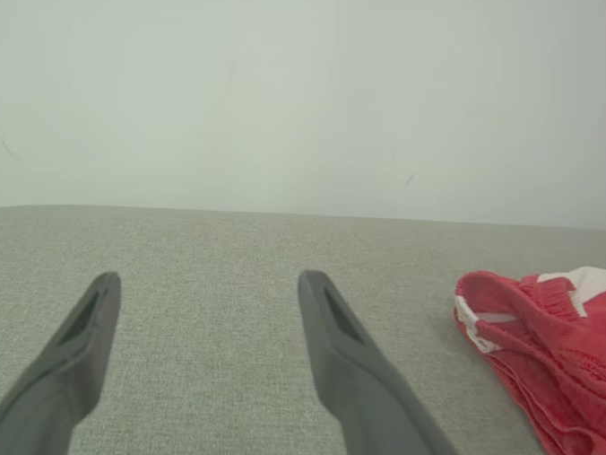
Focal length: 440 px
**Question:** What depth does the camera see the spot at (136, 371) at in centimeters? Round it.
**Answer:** 24 cm.

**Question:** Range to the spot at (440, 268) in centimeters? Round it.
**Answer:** 40 cm.

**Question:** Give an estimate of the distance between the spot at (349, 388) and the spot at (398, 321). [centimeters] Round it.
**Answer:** 25 cm.

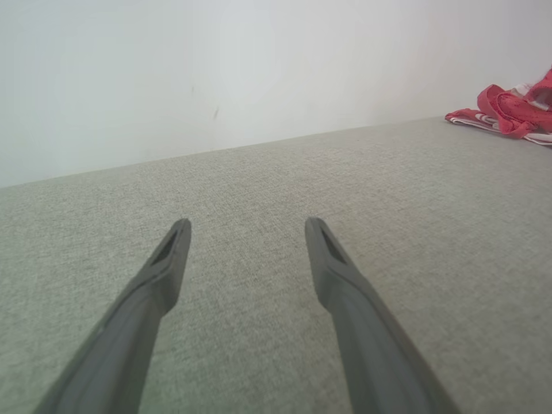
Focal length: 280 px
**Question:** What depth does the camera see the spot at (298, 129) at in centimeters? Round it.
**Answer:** 55 cm.

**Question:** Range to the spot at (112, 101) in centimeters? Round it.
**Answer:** 35 cm.

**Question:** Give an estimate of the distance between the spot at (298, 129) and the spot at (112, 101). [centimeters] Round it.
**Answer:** 33 cm.

